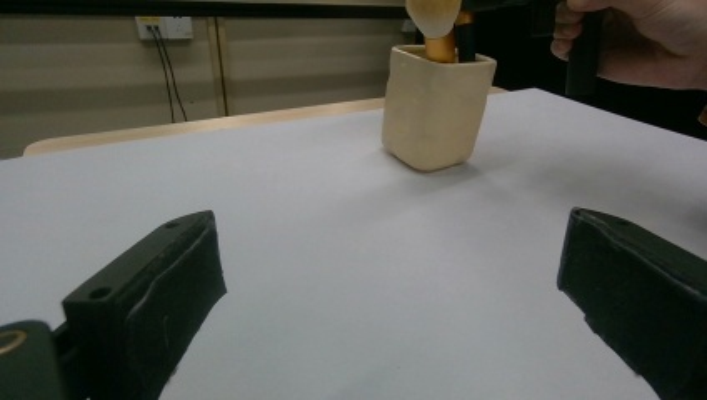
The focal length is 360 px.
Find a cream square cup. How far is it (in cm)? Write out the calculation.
Location: (436, 90)
Edges: (425, 171), (442, 64)
Apparent size = √((442 − 425)² + (171 − 64)²) = 108 px
Real size ≈ 10.3 cm
Distance = focal length × real size / apparent size = 360 × 10.3 / 108 = 34.3 cm
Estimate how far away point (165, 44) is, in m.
1.267
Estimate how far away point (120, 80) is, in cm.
124.1
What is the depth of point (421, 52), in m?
0.370
